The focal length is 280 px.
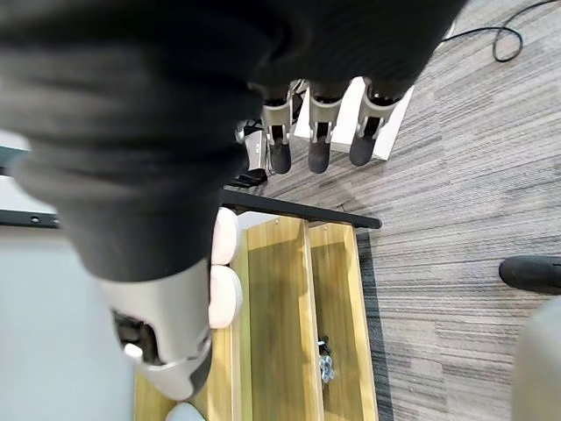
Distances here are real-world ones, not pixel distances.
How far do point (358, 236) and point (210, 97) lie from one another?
0.801 m

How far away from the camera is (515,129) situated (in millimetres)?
550

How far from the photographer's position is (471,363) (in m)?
0.569

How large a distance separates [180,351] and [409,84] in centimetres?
10.1

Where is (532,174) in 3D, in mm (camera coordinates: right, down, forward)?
(511, -91, 524)

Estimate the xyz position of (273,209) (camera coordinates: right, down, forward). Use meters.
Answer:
(0.012, -0.025, 0.506)

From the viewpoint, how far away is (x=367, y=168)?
79.4 cm

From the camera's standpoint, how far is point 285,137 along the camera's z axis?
0.156m

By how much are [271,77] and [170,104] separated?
37mm

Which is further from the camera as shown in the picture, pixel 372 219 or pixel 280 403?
pixel 372 219

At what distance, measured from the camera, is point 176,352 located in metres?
0.069

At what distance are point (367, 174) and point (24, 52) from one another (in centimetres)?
82.9

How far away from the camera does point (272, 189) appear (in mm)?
1119

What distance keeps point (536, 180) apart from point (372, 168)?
1.131ft

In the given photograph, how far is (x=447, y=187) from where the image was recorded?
63.5 centimetres

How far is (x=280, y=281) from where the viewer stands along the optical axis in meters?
0.602

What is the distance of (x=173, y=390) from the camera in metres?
0.081

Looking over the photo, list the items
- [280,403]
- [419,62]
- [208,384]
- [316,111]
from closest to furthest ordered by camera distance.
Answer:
[419,62] < [316,111] < [208,384] < [280,403]

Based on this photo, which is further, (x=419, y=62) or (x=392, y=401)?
(x=392, y=401)

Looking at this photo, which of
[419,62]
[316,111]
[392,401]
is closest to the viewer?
[419,62]

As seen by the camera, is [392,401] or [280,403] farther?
[392,401]

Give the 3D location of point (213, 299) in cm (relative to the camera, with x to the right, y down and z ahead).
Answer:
(-8.7, 12.5, 44.1)

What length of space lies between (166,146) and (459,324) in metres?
0.734
